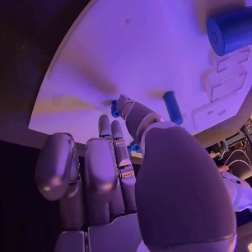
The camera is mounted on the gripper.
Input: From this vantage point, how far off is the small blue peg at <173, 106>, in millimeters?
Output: about 133mm
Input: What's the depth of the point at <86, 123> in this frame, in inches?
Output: about 7.2in
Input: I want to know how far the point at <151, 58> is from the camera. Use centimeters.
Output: about 11.2cm
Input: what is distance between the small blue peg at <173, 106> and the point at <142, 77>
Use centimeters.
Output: about 4.9cm
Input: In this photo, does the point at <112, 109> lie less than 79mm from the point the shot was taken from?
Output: nope
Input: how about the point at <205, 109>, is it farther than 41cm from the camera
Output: nope
